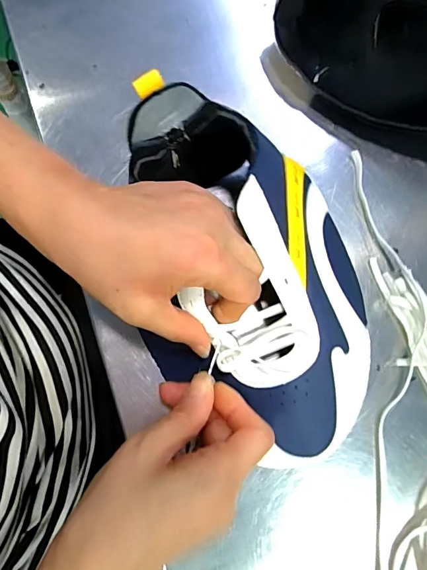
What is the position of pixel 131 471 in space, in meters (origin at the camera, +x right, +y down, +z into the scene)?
(-0.039, 0.089, 0.192)

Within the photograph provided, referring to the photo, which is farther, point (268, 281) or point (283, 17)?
point (283, 17)

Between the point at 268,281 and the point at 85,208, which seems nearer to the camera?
the point at 85,208

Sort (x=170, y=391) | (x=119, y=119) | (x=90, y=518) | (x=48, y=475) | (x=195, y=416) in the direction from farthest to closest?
(x=119, y=119)
(x=48, y=475)
(x=170, y=391)
(x=195, y=416)
(x=90, y=518)

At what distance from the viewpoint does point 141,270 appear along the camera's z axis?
201mm

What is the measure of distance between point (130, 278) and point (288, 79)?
0.785 ft

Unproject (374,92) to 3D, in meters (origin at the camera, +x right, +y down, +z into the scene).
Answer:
(0.127, -0.151, 0.317)

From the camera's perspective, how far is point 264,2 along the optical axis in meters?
0.346

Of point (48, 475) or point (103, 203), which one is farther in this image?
point (48, 475)

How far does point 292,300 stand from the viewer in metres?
0.245

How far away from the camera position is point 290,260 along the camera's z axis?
0.244 metres

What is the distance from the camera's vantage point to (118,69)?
1.089 feet

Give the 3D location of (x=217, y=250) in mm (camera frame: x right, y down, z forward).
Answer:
(2, -17, 202)

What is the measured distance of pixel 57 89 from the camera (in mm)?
336

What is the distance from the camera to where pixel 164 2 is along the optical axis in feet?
1.119

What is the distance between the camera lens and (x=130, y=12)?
34.0cm

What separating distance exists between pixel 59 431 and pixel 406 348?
0.903 feet

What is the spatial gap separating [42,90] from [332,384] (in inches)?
12.68

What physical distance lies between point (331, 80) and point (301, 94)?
0.026 metres

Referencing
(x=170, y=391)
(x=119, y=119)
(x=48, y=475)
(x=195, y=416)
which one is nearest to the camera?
(x=195, y=416)

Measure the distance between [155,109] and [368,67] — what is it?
0.195 m

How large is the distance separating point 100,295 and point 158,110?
11.2cm

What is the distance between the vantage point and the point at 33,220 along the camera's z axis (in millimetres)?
197
